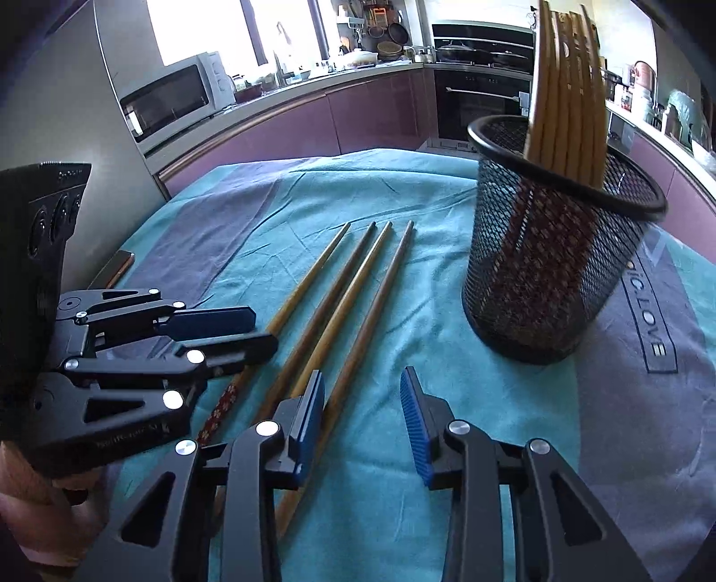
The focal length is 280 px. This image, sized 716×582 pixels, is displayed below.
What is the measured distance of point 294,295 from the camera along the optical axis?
169 millimetres

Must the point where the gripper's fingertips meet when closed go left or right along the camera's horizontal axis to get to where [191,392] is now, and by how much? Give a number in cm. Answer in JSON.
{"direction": "left", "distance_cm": 6.6}

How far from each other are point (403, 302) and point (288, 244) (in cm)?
10.9

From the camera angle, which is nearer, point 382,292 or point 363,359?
point 363,359

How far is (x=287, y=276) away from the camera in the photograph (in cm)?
18.8

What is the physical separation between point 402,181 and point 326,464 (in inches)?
9.02

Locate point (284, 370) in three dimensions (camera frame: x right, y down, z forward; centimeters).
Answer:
(-3.9, 3.1, 13.7)

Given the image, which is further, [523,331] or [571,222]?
[523,331]

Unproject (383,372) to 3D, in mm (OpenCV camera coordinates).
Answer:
(12, 31, 134)

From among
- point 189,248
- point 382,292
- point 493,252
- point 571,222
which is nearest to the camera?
point 571,222

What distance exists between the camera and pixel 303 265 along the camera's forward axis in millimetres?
192

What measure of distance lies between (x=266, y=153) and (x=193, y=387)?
2.716ft

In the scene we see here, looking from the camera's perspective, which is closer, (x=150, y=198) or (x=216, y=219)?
(x=216, y=219)

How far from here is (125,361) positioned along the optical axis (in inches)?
3.02

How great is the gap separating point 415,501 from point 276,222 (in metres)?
0.236

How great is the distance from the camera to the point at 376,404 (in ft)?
0.408

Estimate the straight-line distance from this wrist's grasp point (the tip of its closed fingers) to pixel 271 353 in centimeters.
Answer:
5.1

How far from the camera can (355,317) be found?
0.157 m

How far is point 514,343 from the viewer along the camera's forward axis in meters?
0.120

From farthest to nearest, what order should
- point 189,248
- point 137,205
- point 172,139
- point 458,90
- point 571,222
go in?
point 458,90 > point 172,139 > point 137,205 > point 189,248 > point 571,222

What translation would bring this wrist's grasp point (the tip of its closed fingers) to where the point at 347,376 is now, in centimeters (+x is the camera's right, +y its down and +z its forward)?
(-0.7, -0.4, 0.3)

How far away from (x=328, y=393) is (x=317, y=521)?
63 millimetres

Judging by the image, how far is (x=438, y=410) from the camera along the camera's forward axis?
88 millimetres

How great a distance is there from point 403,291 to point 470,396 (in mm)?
73

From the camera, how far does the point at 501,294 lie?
0.374 ft

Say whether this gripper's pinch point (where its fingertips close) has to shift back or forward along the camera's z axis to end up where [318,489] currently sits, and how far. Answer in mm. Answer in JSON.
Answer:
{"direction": "back", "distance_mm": 27}

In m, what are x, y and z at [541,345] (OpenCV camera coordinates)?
(0.088, 0.017, 0.112)
